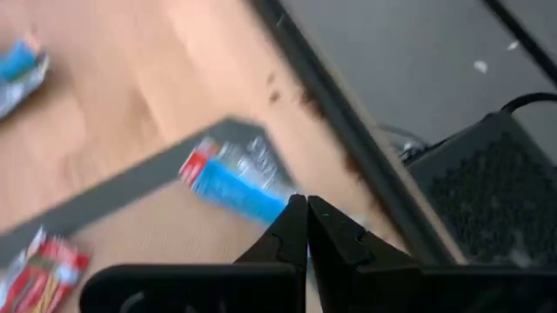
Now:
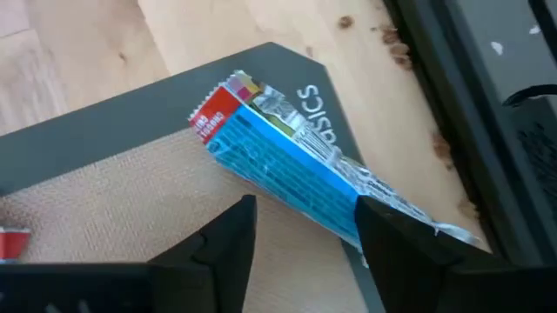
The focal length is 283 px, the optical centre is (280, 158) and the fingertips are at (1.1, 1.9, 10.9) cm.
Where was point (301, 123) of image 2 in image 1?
[246, 165]
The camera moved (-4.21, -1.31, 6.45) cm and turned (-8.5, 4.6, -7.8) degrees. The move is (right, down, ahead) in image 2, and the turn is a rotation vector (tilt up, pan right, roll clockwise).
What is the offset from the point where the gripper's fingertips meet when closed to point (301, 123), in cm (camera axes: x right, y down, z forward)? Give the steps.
Match in image 1: (246, 165)
Lens distortion: small
Corrected for the turn = (246, 165) rotated by (8.5, -4.6, 7.8) degrees = (225, 116)
Parallax in x = 225 - 301 = -76 px
Pixels from centre = 225 - 280 = -55 px
Depth = (focal length * move right - pixels from centre * move ahead) / parallax = (283 * (-4.21) - (-55) * 6.45) / (-76) = (-1191.43 - (-354.75)) / (-76) = -836.68 / (-76) = 11.0 cm
Right of the camera = (x - centre x) * depth / focal length = (301 - 280) * 11.0 / 283 = 0.8 cm
Down from the camera = (y - centre y) * depth / focal length = (123 - 158) * 11.0 / 283 = -1.4 cm
From the fingertips = (right, down, depth) - fingertips = (0.8, -1.4, 11.0) - (1.1, 1.9, 10.9) = (-0.3, -3.3, 0.1) cm
If I closed now, would that point be between the fingertips? no
